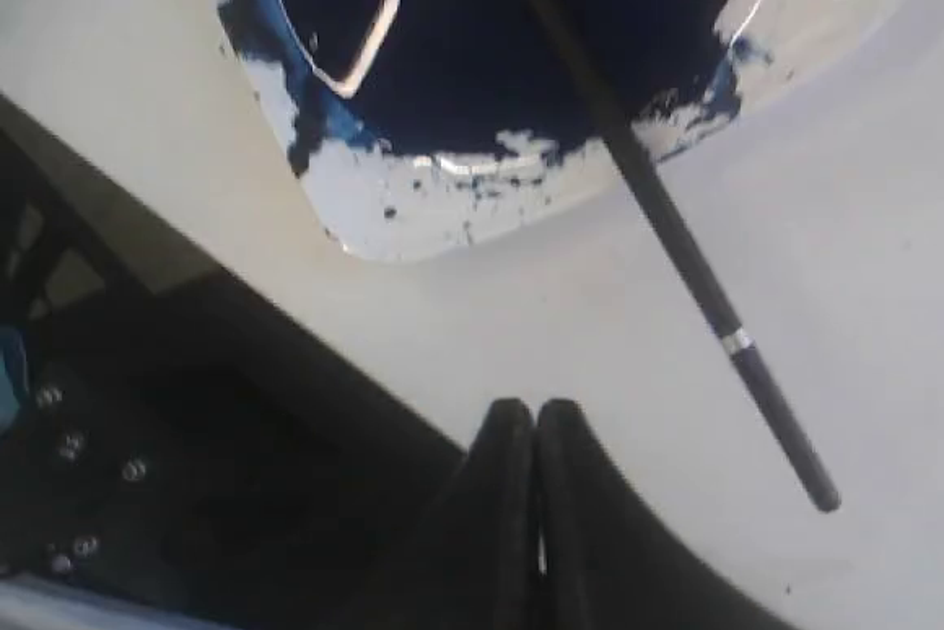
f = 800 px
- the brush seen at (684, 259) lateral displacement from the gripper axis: Right by 59 millimetres.
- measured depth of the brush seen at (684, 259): 285 millimetres.
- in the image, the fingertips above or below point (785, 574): Above.
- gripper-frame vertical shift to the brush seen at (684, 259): Down by 30 millimetres.
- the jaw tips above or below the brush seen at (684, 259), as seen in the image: Below.
